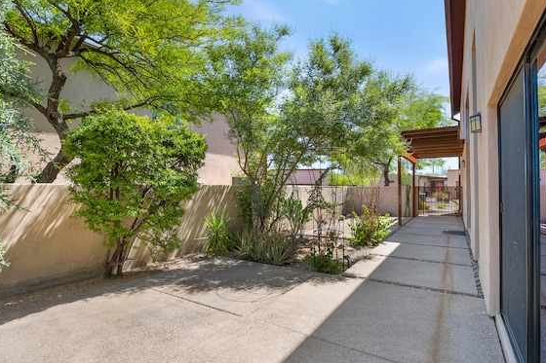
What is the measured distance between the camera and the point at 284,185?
306 inches

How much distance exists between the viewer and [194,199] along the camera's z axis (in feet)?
23.4

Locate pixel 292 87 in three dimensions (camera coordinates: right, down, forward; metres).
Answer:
(0.44, -2.17, 6.79)

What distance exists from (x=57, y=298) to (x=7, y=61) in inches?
131

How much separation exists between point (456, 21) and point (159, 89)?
27.1ft

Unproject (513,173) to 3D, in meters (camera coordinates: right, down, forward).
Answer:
(2.15, -0.07, 2.59)

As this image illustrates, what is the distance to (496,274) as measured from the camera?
3.34 m

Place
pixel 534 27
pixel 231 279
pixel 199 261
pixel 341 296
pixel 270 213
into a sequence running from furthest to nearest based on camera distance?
pixel 270 213
pixel 199 261
pixel 231 279
pixel 341 296
pixel 534 27

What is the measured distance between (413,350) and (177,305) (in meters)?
2.97

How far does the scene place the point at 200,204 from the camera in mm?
7298

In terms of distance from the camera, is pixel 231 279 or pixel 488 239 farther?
pixel 231 279

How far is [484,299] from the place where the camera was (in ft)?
13.1

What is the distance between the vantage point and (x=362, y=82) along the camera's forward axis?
7.41m

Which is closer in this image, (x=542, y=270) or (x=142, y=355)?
(x=542, y=270)

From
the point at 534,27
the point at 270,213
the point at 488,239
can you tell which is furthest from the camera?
the point at 270,213

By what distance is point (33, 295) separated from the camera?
4.40m

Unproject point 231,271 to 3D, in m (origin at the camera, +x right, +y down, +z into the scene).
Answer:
(-0.82, 1.78, 5.74)

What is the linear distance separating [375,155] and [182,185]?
4202 mm

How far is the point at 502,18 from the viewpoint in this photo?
92.5 inches

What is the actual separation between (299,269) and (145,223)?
3.09 meters

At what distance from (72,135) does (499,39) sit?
5330 millimetres

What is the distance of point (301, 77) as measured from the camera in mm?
6903

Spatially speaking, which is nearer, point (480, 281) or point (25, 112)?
point (480, 281)
